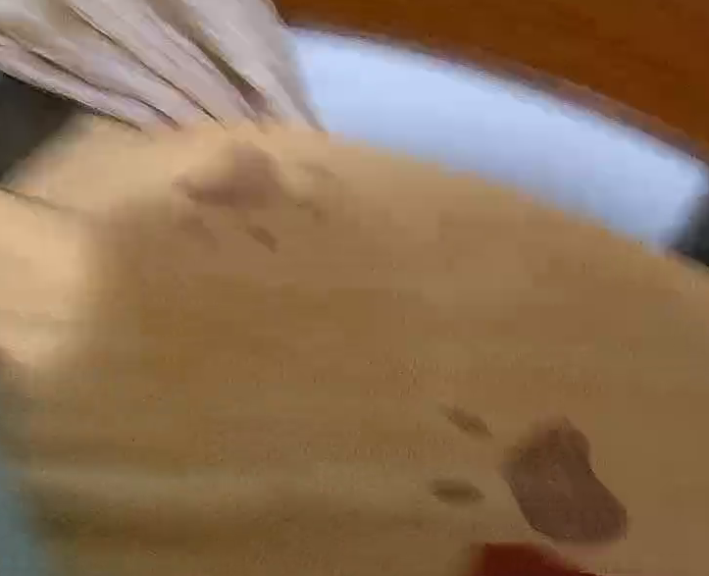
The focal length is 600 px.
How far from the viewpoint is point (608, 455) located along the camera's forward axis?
0.601 ft

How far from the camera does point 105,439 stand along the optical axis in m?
0.157

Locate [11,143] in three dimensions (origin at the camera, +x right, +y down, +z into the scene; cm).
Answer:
(-14.6, -7.4, 23.1)

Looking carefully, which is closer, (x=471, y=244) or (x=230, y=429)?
(x=230, y=429)

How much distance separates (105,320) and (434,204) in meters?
0.151

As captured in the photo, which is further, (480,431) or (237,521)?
(480,431)

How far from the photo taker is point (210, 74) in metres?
0.259

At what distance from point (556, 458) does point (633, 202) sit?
0.165 meters

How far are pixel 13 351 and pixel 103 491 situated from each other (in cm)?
6.4

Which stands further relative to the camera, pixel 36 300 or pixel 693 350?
pixel 693 350

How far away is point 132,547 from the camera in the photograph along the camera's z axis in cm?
13.4

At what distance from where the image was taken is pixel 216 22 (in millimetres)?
246

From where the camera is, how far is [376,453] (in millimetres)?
168

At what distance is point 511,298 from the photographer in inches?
9.16

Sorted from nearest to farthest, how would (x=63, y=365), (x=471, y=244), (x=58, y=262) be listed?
(x=63, y=365) < (x=58, y=262) < (x=471, y=244)

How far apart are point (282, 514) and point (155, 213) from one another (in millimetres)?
141

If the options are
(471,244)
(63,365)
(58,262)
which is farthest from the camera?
(471,244)

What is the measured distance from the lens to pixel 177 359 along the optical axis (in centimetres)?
18.2

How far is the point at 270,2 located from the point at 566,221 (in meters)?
0.176

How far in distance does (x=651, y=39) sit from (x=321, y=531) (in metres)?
0.243

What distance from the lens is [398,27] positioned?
0.264 m

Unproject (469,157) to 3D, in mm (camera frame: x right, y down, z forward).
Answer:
(55, -67, 295)

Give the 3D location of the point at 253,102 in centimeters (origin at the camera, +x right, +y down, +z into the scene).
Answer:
(-4.6, -9.0, 27.6)
